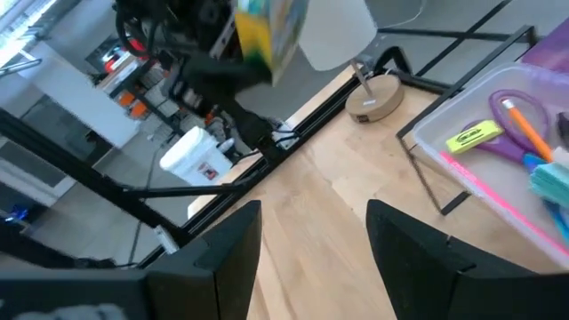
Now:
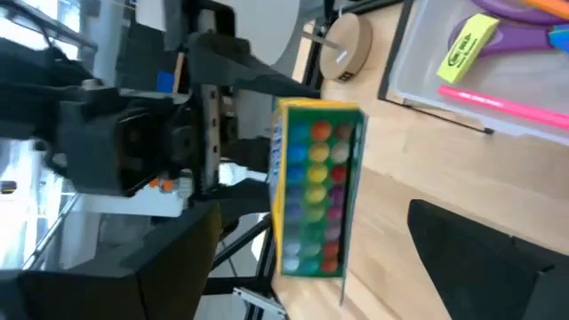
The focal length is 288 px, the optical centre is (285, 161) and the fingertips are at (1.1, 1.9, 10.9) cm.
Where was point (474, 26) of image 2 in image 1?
[486, 126]
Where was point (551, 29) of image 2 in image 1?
[527, 153]
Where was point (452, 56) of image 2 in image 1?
[462, 136]
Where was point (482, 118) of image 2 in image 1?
[462, 181]
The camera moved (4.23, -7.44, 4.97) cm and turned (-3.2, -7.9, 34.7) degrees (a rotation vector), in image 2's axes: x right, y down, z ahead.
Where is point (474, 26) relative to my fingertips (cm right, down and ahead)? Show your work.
Match in image 1: (486, 126)
Lens distortion: small
Without the rotation = (486, 126) rotated by (3.2, 7.9, -34.7) degrees = (484, -29)
Parallax in y = -29 − 26 = -55 px
Pixels from centre = -29 − 161 = -190 px
Depth = (focal length × move down − pixels from centre × move ahead) ÷ parallax = (288 × (-7.44) − (-190) × 4.97) ÷ (-55) = (-2142.72 − (-944.3)) ÷ (-55) = -1198.42 ÷ (-55) = 21.8 cm
Right of the camera ≈ 14.5 cm
Down from the camera ≈ -10.4 cm
Offset = (right, down, depth) − fingertips = (14.5, -10.4, 21.8) − (1.1, 1.9, 10.9) = (13.4, -12.3, 10.9) cm
Would closing now pinch that exact spot? no
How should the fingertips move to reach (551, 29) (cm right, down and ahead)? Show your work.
Match in image 1: (527, 153)
Lens distortion: small
Without the rotation = (527, 153) rotated by (3.2, 7.9, -34.7) degrees = (544, -35)
Parallax in y = -35 − 29 = -64 px
Pixels from centre = -35 − 161 = -196 px
Depth = (focal length × move down − pixels from centre × move ahead) ÷ parallax = (288 × (-7.44) − (-196) × 4.97) ÷ (-64) = (-2142.72 − (-974.12)) ÷ (-64) = -1168.6 ÷ (-64) = 18.3 cm
Right of the camera ≈ 17.1 cm
Down from the camera ≈ -8.5 cm
Offset = (right, down, depth) − fingertips = (17.1, -8.5, 18.3) − (1.1, 1.9, 10.9) = (16.0, -10.4, 7.4) cm
Would closing now pinch that exact spot? no
